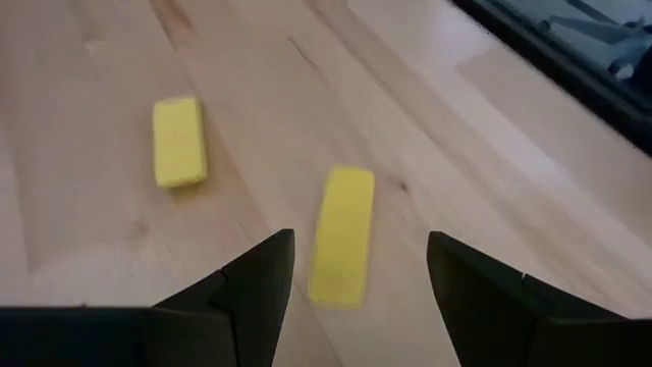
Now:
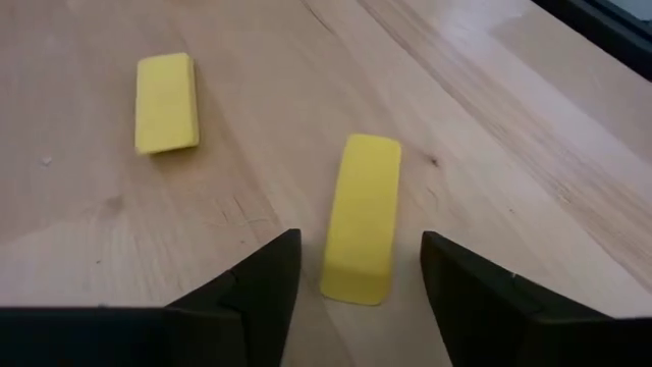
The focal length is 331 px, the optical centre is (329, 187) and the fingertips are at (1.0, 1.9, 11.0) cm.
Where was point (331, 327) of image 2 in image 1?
[318, 327]
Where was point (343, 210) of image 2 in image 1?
[327, 228]
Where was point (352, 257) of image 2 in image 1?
[335, 266]
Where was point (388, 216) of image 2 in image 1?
[363, 233]
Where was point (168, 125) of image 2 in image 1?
[182, 164]
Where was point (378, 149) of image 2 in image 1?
[355, 178]
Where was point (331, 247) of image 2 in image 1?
[316, 258]
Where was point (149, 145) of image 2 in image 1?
[166, 177]
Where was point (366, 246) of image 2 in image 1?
[344, 260]
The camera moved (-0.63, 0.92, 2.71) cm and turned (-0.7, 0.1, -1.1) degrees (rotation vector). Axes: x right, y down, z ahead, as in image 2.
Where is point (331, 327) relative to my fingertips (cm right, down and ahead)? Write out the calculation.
Same point in image 1: (318, 327)
Lens distortion: small
Without the rotation = (318, 327) rotated by (0.7, -0.1, 1.1) degrees = (315, 322)
Parallax in x = 315 - 331 = -16 px
Pixels from centre = 315 - 329 = -14 px
Depth = (focal length × move right - pixels from centre × move ahead) / parallax = (331 × (-0.63) - (-14) × 2.71) / (-16) = (-208.53 - (-37.94)) / (-16) = -170.59 / (-16) = 10.7 cm
Right of the camera = (x - centre x) × depth / focal length = (331 - 329) × 10.7 / 331 = 0.1 cm
Down from the camera = (y - centre y) × depth / focal length = (327 - 187) × 10.7 / 331 = 4.5 cm
Offset = (right, down, depth) - fingertips = (0.1, 4.5, 10.7) - (1.0, 1.9, 11.0) = (-0.9, 2.6, -0.3) cm
Would the fingertips close on that exact spot? no
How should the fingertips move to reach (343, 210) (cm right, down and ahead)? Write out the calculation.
Same point in image 1: (327, 228)
Lens distortion: small
Without the rotation = (327, 228) rotated by (0.7, -0.1, 1.1) degrees = (326, 224)
Parallax in x = 326 - 343 = -17 px
Pixels from centre = 326 - 329 = -3 px
Depth = (focal length × move right - pixels from centre × move ahead) / parallax = (331 × (-0.63) - (-3) × 2.71) / (-17) = (-208.53 - (-8.13)) / (-17) = -200.4 / (-17) = 11.8 cm
Right of the camera = (x - centre x) × depth / focal length = (343 - 329) × 11.8 / 331 = 0.5 cm
Down from the camera = (y - centre y) × depth / focal length = (210 - 187) × 11.8 / 331 = 0.8 cm
Offset = (right, down, depth) - fingertips = (0.5, 0.8, 11.8) - (1.0, 1.9, 11.0) = (-0.5, -1.1, 0.8) cm
Would the fingertips close on that exact spot? maybe
